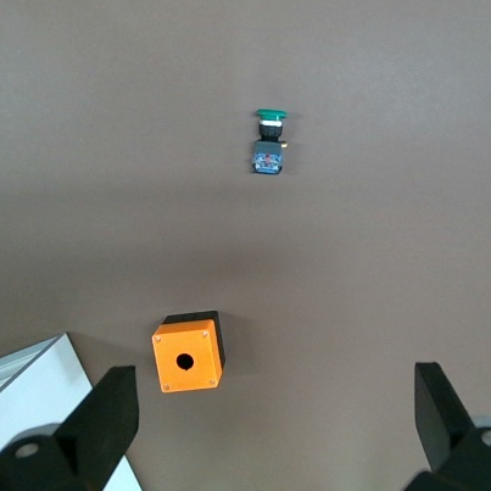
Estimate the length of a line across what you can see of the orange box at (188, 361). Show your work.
Actual size ≈ 9.4 cm
Endpoints: (184, 315), (192, 389)
Apparent size = √((192 − 184)² + (389 − 315)²) = 74 px
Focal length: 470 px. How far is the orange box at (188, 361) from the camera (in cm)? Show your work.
Depth = focal length × actual size / apparent size = 470 × 9.4 / 74 = 59.7 cm
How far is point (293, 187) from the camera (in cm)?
61.6
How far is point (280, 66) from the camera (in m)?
0.592
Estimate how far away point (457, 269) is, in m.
0.633
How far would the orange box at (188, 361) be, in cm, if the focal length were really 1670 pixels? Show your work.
Depth = focal length × actual size / apparent size = 1670 × 9.4 / 74 = 212.1 cm
